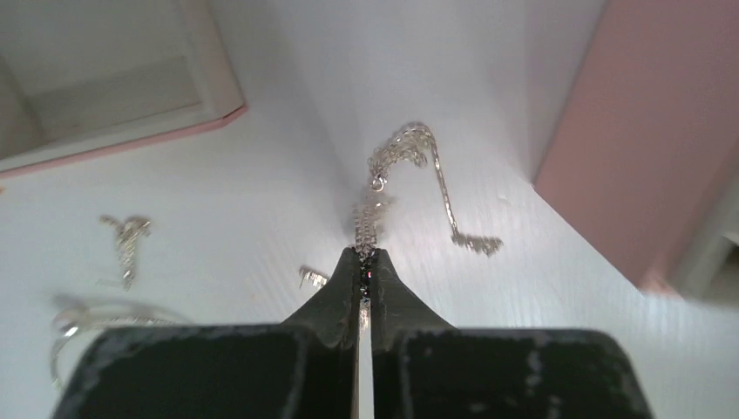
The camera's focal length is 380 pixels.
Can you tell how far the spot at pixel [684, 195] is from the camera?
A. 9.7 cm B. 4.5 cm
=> A.
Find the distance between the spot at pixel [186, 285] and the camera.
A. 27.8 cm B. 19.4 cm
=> B.
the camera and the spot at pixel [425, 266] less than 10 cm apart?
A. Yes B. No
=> B.
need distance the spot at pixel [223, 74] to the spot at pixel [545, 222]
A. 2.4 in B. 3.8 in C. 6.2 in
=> C.
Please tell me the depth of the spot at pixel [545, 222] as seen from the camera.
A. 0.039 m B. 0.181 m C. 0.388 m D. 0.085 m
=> B.
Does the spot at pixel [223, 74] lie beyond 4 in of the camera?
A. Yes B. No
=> A.
